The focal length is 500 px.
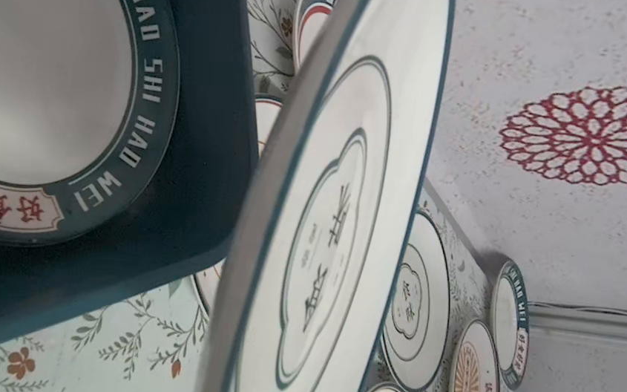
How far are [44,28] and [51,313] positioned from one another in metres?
0.136

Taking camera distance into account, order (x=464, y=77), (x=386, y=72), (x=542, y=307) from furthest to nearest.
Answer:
(x=542, y=307), (x=464, y=77), (x=386, y=72)

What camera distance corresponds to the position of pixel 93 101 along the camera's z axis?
0.796ft

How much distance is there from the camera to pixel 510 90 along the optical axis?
572 millimetres

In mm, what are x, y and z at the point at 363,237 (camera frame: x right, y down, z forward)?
(14, 13, 173)

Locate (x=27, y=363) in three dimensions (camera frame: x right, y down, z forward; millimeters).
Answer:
(-144, 80, 228)

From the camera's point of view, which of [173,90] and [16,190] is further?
[173,90]

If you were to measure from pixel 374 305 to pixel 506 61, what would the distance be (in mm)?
405

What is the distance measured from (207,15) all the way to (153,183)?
0.313 feet

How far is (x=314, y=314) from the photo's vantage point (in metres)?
0.147

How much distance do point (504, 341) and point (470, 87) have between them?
458 mm

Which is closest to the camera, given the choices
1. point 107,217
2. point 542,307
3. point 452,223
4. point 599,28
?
point 107,217

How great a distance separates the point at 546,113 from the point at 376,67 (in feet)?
1.675

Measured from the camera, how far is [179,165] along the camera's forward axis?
28.0 cm

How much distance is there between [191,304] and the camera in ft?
1.069

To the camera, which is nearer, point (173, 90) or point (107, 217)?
point (107, 217)

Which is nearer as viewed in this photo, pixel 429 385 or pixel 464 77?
pixel 464 77

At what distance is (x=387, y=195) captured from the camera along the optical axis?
0.595 feet

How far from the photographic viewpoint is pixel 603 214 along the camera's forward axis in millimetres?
735

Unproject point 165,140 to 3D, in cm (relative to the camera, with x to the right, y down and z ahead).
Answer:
(-8.6, -3.0, 27.3)

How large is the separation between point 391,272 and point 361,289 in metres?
0.027

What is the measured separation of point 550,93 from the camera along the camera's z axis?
1.863 feet

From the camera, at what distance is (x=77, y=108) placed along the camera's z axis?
23.5 cm
